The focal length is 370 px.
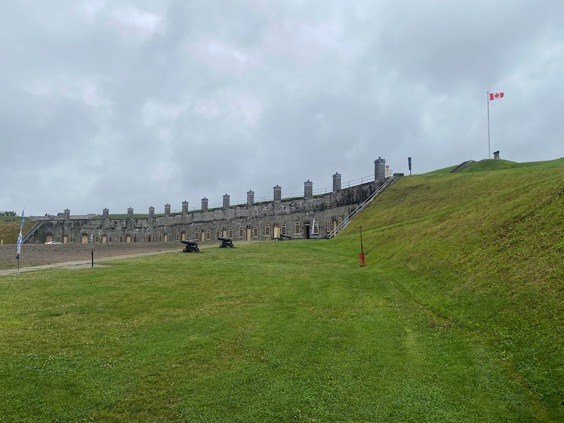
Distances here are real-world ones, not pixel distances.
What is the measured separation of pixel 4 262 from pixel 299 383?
69.5ft

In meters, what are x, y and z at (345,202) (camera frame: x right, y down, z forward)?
(7.56, -1.02, 44.19)

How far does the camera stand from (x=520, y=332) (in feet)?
23.2

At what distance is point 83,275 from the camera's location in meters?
14.5

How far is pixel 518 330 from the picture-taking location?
23.5 ft

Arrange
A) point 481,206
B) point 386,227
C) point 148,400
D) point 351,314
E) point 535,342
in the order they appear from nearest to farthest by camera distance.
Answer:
1. point 148,400
2. point 535,342
3. point 351,314
4. point 481,206
5. point 386,227

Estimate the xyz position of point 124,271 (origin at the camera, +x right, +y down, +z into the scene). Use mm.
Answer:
(-6753, 2590, 15820)

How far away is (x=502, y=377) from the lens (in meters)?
6.18

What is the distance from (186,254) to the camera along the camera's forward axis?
84.3 feet

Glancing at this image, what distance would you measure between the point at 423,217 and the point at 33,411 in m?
21.3

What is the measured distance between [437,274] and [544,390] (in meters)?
6.42

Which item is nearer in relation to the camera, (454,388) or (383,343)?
(454,388)

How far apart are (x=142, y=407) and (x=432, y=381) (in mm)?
4553

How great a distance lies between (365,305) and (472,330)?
3.10 m

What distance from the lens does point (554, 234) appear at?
9836 millimetres

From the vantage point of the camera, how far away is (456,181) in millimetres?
30312

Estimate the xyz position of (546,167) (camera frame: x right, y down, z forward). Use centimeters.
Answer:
(1706, -283, 2380)

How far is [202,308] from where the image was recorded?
32.7 feet

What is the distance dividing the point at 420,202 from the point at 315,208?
790 inches

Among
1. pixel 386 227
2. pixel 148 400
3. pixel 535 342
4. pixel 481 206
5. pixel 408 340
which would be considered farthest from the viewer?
pixel 386 227

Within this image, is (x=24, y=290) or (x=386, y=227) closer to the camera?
(x=24, y=290)

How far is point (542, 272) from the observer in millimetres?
8445
